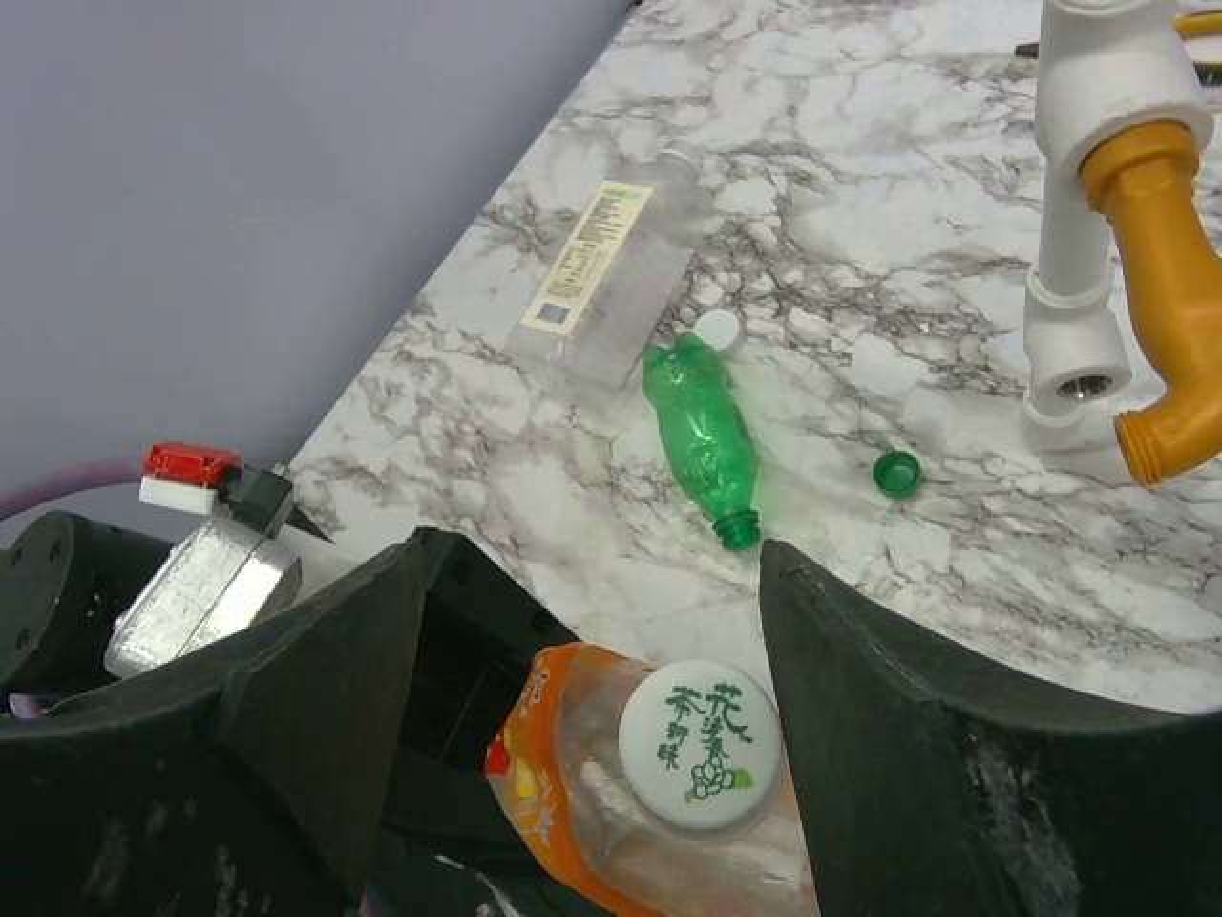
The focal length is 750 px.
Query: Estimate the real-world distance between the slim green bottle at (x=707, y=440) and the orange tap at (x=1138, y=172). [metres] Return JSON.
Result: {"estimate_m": 0.324}
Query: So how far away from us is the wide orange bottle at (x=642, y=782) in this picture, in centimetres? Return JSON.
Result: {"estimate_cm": 12.8}
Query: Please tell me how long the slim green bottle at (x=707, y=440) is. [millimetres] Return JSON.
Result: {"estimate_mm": 150}
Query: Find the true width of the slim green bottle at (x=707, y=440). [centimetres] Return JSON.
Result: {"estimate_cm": 5.6}
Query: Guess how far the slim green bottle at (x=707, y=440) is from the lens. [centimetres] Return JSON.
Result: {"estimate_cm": 51.0}
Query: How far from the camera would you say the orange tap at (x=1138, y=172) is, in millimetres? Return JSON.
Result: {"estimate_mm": 203}
